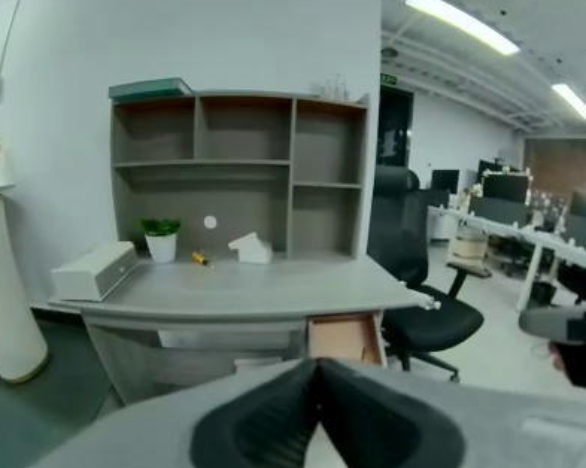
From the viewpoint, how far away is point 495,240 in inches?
118.62

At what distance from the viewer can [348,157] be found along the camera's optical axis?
848 mm

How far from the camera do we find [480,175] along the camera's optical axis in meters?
3.094

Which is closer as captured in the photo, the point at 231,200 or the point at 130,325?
the point at 130,325

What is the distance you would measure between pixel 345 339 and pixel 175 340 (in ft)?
2.583

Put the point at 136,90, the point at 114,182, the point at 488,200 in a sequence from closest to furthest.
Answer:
the point at 136,90, the point at 114,182, the point at 488,200

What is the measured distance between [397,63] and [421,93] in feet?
2.569

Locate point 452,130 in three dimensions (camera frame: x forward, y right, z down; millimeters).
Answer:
(3205, 2716, -1846)

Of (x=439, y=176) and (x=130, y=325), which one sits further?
(x=439, y=176)

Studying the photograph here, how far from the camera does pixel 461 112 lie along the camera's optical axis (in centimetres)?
314.4

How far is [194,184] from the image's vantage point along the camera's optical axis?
821 millimetres

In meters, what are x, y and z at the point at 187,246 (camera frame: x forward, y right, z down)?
(0.873, -0.429, 0.048)

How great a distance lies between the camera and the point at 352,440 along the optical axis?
0.237 feet

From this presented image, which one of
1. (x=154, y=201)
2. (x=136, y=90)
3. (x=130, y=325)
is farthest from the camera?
(x=154, y=201)

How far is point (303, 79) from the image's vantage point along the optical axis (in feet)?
2.497

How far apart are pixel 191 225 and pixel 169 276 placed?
0.922ft

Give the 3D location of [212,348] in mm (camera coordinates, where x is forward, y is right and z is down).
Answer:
(870, -349, 482)

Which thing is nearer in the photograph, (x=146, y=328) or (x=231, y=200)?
(x=146, y=328)

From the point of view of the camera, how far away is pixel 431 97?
3.085 metres

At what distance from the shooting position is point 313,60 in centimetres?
74.4

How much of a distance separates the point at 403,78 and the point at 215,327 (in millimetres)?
3828

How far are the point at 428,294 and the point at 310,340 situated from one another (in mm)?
905

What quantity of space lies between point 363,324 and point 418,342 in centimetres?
32.8
